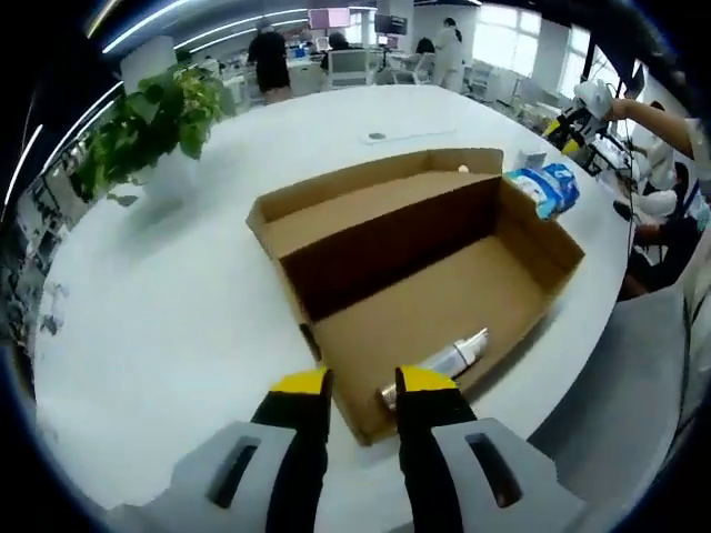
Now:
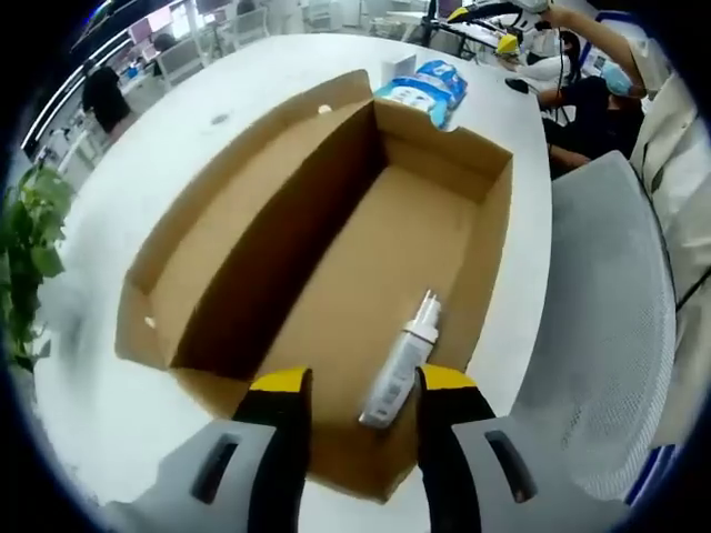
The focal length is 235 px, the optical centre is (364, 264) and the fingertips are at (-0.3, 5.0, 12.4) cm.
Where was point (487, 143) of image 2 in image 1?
[569, 240]
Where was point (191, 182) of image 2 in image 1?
[342, 170]
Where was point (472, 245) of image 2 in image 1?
[527, 313]
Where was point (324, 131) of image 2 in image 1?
[454, 184]
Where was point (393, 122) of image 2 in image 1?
[508, 200]
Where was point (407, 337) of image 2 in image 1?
[454, 351]
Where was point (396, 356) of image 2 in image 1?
[437, 361]
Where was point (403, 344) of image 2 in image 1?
[448, 355]
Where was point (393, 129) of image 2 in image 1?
[506, 205]
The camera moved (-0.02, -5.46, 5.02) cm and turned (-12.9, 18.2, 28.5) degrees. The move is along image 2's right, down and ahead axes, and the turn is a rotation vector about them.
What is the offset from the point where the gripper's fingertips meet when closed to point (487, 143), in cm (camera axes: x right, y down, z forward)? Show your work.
Same point in image 1: (569, 240)
Lens distortion: too large to triangulate
Depth by eye: about 18.1 cm
Right of the camera: about 11.8 cm
Down from the camera: about -11.6 cm
From the fingertips = (right, down, depth) - fingertips = (11.8, -11.6, 18.1) - (-0.3, 5.0, 12.4) = (12.1, -16.6, 5.7) cm
Is that point where the fingertips would close? no
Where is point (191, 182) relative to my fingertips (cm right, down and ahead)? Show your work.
Same point in image 1: (342, 170)
Lens distortion: too large to triangulate
Depth by eye: about 20.6 cm
Right of the camera: about -20.1 cm
Down from the camera: about -9.5 cm
From the fingertips = (right, down, depth) - fingertips = (-20.1, -9.5, 20.6) - (-0.3, 5.0, 12.4) = (-19.8, -14.5, 8.2) cm
Is that point where the fingertips would close? no
